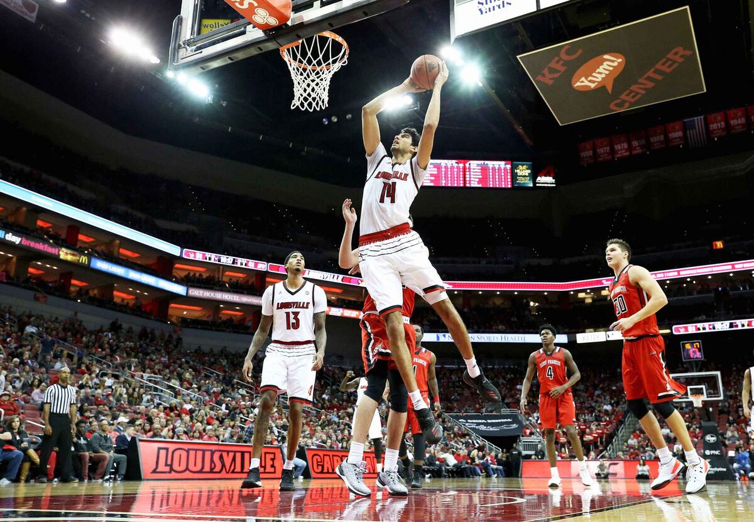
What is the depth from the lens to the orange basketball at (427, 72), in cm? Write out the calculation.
Edge pixels: (425, 54), (425, 90)
Real size parallel to the image plane ≈ 27.8 cm
Apparent size = 90 − 54 = 36 px
Focal length ≈ 580 px
Depth = focal length × real size / apparent size = 580 × 27.8 / 36 = 447.9 cm
